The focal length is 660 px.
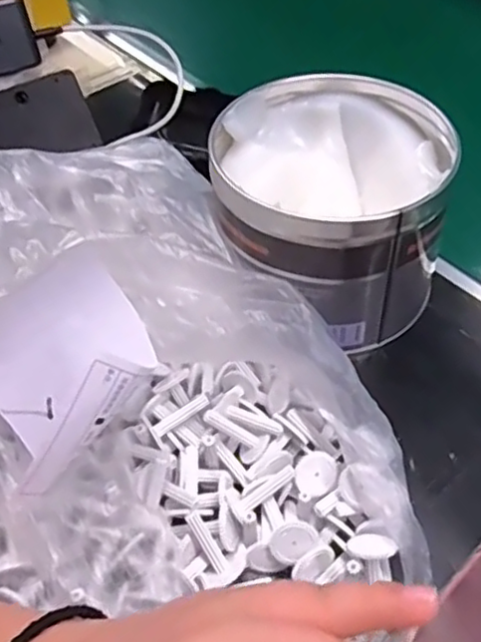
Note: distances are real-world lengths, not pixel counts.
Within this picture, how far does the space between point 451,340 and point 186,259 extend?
0.17 m

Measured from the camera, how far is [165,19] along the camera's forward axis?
144.4cm

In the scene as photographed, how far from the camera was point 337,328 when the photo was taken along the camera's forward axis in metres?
0.35

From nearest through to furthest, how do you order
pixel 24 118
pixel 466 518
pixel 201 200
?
pixel 466 518 < pixel 201 200 < pixel 24 118

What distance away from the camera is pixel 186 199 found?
0.36 meters

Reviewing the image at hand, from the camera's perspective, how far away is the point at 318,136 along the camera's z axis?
0.39 metres

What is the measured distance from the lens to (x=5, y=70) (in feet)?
1.55

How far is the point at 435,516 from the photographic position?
30.9 cm

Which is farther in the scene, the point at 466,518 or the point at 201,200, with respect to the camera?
the point at 201,200

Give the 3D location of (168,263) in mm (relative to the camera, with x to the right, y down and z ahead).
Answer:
(-32, -26, 295)

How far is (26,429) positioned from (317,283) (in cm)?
15.2

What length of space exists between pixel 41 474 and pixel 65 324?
63 mm

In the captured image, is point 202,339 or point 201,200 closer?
point 202,339

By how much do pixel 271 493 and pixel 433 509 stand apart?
7.7cm

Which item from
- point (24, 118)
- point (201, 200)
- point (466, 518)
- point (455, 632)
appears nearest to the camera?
point (455, 632)

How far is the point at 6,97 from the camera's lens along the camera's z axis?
421 mm

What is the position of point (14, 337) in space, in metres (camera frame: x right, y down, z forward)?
(-0.097, 0.007, 0.290)

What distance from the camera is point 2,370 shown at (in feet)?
0.96

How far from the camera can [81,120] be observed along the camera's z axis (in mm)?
444

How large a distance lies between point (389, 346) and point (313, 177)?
105mm

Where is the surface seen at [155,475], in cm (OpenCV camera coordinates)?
(-3.8, 7.0, 30.8)

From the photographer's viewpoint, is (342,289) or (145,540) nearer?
(145,540)

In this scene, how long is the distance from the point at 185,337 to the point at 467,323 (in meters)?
0.18
